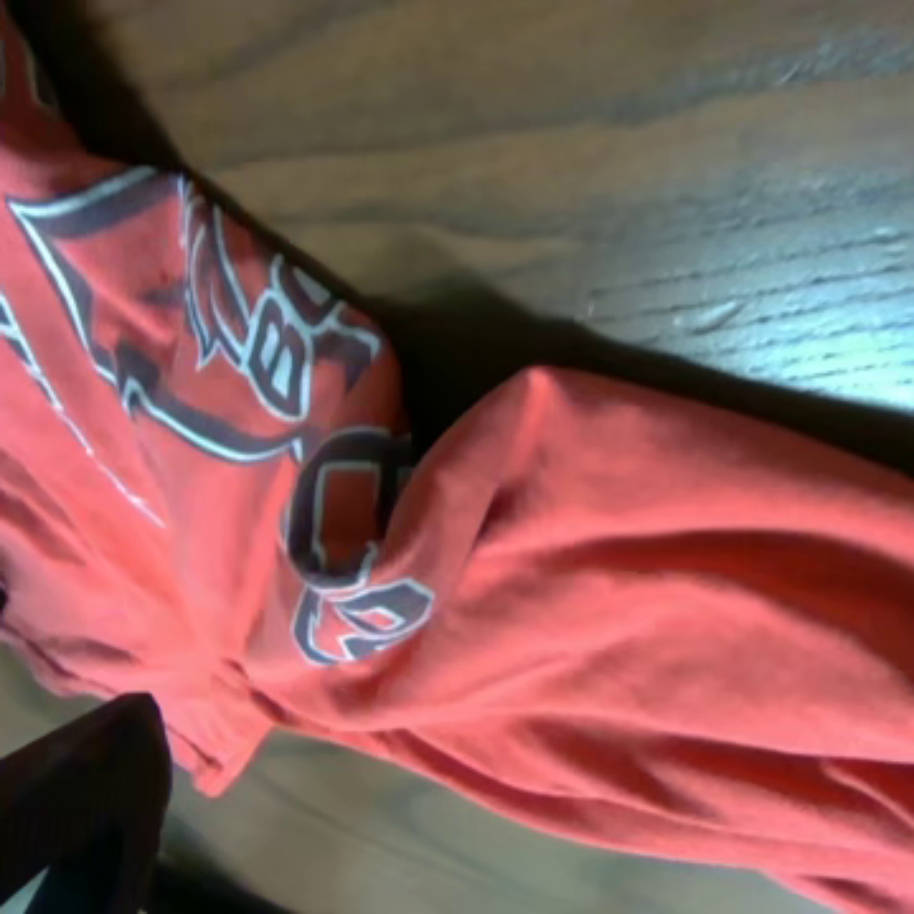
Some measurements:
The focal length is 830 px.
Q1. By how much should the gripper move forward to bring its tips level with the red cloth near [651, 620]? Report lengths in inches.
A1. 3.1

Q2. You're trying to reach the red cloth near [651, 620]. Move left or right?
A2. right

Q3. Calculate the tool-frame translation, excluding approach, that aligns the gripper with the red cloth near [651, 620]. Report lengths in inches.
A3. right 0.7; down 1.5

